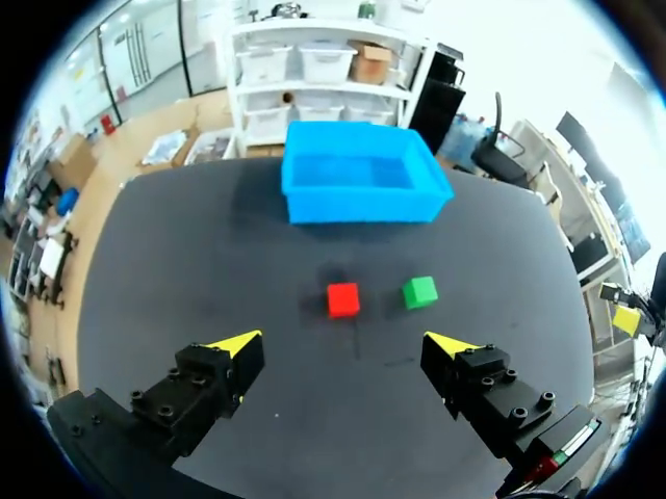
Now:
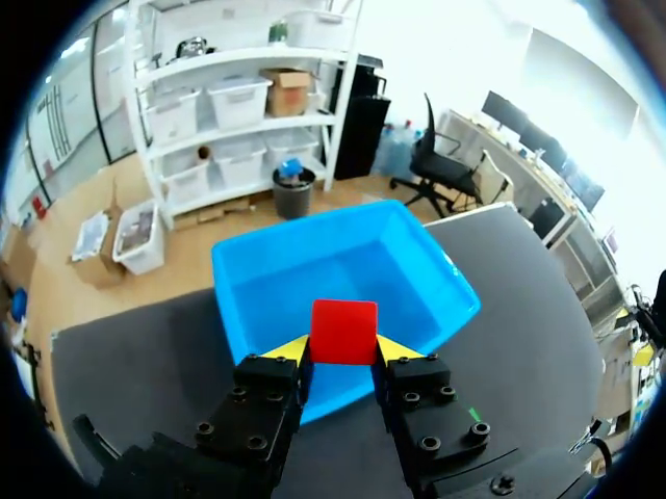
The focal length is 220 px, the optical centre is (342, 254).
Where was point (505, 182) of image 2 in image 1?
[555, 195]
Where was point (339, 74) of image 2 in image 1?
[420, 57]
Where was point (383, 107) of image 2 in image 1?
[458, 97]
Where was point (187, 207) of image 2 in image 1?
[263, 141]
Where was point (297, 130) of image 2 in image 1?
[375, 98]
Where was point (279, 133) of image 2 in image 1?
[358, 97]
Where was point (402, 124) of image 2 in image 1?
[476, 119]
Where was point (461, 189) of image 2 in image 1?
hidden
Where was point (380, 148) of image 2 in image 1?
[450, 134]
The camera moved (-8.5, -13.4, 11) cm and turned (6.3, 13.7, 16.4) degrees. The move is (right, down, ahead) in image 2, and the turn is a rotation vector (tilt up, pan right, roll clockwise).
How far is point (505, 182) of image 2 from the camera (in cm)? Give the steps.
Same point in image 1: (555, 195)
Lens distortion: too large to triangulate
Depth ≈ 102.9 cm
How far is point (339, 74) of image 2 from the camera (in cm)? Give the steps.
Same point in image 1: (420, 57)
Lens distortion: too large to triangulate
Depth ≈ 112.8 cm
